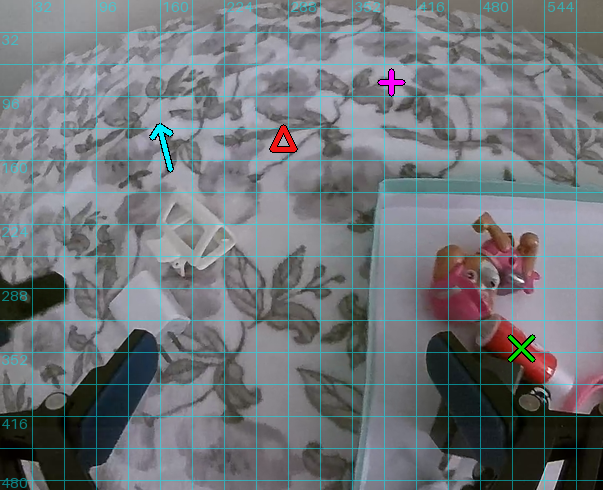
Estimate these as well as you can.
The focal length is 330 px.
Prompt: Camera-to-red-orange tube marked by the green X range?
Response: 14 centimeters

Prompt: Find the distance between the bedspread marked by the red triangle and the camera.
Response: 24 centimeters

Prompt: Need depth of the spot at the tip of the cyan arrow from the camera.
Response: 28 centimeters

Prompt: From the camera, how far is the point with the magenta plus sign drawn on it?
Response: 25 centimeters

